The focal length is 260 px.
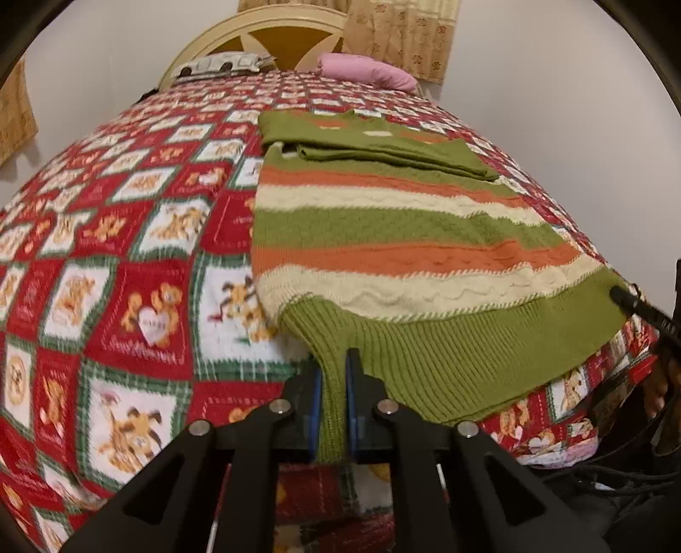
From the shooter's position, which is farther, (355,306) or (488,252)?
(488,252)

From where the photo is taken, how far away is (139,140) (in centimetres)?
35.5

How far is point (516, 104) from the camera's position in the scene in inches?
43.25

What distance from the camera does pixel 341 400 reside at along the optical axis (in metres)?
0.10

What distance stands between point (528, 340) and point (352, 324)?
0.528 ft

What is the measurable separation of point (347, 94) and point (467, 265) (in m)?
0.84

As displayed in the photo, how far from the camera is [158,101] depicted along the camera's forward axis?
66.1cm

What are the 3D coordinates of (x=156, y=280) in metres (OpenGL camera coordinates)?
(-0.136, 0.008, -0.169)

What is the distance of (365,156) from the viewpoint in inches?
11.92

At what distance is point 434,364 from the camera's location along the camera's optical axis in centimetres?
15.1

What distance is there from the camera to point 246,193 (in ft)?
0.79

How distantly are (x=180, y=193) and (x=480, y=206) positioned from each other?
350 mm

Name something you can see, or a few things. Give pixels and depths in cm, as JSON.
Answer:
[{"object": "red teddy-bear bedspread", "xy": [127, 238], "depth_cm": 18.6}, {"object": "striped sweater", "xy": [396, 238], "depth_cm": 21.0}]

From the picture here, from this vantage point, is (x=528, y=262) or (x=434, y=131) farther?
(x=434, y=131)

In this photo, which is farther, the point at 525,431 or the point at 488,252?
the point at 488,252

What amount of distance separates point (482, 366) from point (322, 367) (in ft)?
0.40

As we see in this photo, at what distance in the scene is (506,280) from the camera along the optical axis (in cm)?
20.5

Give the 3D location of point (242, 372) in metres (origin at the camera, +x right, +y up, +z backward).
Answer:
(-0.052, -0.048, -0.139)
